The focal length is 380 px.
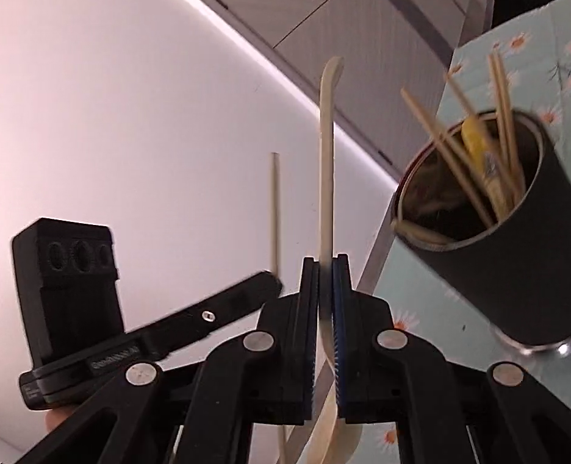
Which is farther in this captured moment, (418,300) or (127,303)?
(127,303)

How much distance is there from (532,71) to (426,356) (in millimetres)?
519

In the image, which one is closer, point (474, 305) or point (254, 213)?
point (474, 305)

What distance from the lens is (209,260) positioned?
1.459m

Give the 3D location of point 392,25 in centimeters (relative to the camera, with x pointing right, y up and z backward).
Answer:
(37.6, 73.0, -115.1)

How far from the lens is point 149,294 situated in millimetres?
1333

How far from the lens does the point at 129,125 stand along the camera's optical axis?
1313mm

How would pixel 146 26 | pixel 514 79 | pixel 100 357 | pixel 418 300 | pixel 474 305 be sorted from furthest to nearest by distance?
pixel 146 26, pixel 514 79, pixel 418 300, pixel 474 305, pixel 100 357

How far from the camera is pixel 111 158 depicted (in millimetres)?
1278

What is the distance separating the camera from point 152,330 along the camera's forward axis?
17.2 cm

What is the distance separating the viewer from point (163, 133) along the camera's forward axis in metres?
1.383

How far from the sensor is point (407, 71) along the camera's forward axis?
1.302m

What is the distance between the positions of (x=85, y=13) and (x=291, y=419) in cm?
167.2

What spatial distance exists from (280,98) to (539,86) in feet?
4.575

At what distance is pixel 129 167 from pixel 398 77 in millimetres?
1112

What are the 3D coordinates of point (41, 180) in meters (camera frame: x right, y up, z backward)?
(-0.891, 0.149, -1.144)

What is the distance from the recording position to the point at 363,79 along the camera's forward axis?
1447 millimetres

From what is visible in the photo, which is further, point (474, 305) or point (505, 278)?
point (474, 305)

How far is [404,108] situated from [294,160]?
54.2 cm

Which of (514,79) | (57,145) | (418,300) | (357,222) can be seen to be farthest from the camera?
(357,222)

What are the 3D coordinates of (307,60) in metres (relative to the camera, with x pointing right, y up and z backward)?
(0.084, 0.733, -1.485)

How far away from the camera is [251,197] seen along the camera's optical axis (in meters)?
1.563

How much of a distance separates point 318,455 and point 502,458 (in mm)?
114
